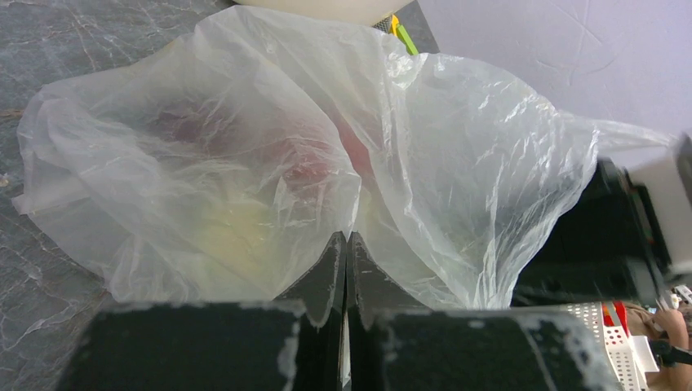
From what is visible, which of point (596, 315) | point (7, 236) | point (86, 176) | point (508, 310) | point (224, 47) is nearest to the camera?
point (508, 310)

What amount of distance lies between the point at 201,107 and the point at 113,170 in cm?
5.6

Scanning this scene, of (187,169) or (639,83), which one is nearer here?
(187,169)

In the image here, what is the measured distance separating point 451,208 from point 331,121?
0.08 m

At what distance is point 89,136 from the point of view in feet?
0.59

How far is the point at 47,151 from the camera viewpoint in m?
0.17

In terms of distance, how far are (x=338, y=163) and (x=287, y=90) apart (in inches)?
1.95

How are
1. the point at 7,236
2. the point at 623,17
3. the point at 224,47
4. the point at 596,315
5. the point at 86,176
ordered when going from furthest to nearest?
the point at 596,315
the point at 623,17
the point at 224,47
the point at 86,176
the point at 7,236

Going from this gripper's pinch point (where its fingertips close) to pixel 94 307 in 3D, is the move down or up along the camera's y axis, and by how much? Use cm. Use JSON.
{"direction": "down", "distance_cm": 3.4}

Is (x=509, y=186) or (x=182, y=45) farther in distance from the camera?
(x=182, y=45)

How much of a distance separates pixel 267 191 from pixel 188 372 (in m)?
0.17

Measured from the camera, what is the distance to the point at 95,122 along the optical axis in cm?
18.6

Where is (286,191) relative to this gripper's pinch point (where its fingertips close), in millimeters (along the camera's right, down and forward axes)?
(-33, -22, 39)

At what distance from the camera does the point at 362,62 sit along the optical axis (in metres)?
0.19

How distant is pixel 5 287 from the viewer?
0.15m

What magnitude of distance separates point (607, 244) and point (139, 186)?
0.837ft

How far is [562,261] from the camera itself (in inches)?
8.19

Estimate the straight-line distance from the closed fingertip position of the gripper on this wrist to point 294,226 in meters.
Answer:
0.04

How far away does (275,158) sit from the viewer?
19.3 cm

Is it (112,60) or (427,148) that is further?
(112,60)

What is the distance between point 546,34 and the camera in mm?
657

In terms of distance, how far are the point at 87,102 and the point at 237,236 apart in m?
0.11

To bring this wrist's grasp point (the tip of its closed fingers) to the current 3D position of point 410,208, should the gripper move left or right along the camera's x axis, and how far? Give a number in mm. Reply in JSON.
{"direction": "right", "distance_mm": 32}

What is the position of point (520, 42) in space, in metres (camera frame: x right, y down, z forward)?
(0.327, -0.301, 0.682)

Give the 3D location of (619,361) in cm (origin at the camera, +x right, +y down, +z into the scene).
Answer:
(65.1, 40.0, 85.1)

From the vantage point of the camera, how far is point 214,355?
31 mm

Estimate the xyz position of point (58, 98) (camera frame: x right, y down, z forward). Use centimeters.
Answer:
(-15.1, -5.1, 18.0)
